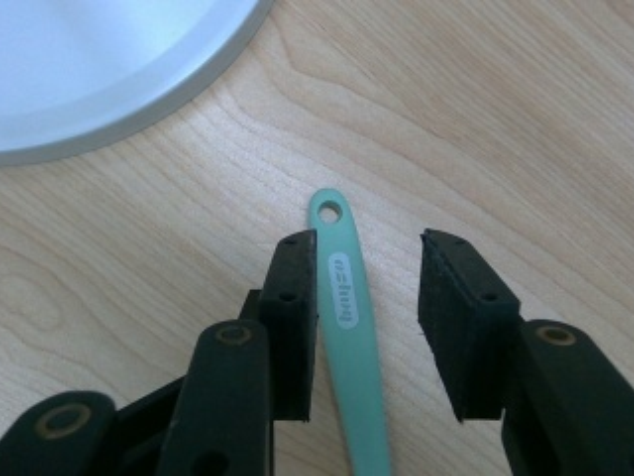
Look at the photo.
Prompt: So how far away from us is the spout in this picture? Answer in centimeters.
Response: I don't see the spout anywhere in the frame.

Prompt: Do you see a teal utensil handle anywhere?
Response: yes

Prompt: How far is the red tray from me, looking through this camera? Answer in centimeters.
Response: I can't spot any red tray.

